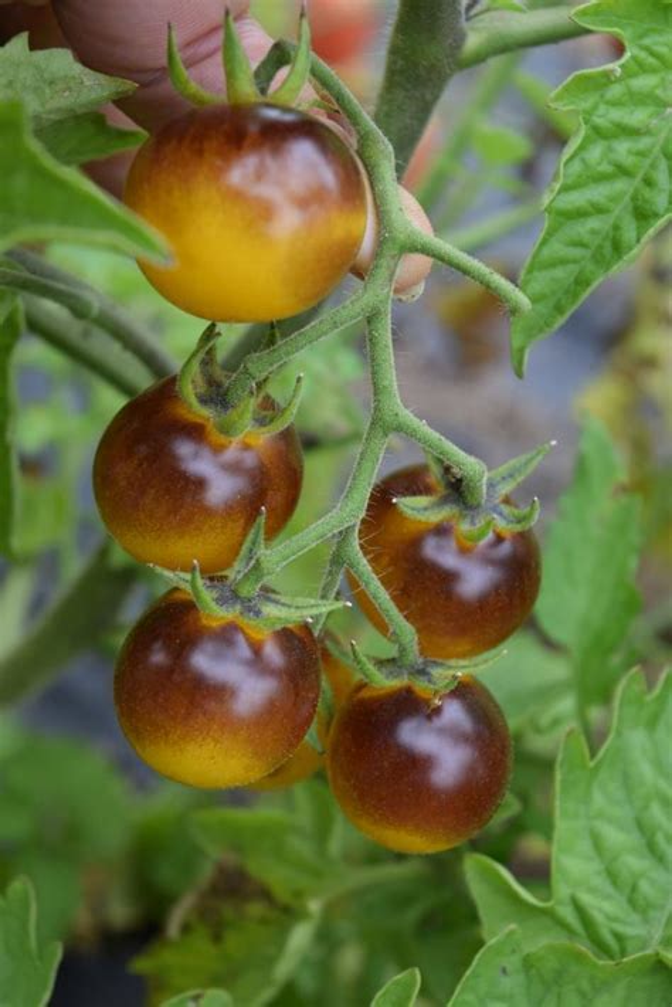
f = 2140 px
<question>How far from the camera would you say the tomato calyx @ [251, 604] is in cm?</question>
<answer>approximately 27.4cm</answer>
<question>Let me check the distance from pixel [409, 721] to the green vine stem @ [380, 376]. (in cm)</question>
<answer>approximately 4.6cm</answer>
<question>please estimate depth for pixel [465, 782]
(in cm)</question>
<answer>approximately 28.3cm</answer>
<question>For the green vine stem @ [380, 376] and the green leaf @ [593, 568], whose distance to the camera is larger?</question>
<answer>the green leaf</answer>
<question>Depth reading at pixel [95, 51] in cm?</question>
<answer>approximately 36.3cm</answer>
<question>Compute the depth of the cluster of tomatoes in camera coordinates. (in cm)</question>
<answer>approximately 27.5cm</answer>
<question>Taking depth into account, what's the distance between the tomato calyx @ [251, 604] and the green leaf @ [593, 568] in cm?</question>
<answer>approximately 15.3cm</answer>
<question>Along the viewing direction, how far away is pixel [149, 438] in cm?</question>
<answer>approximately 27.7cm</answer>
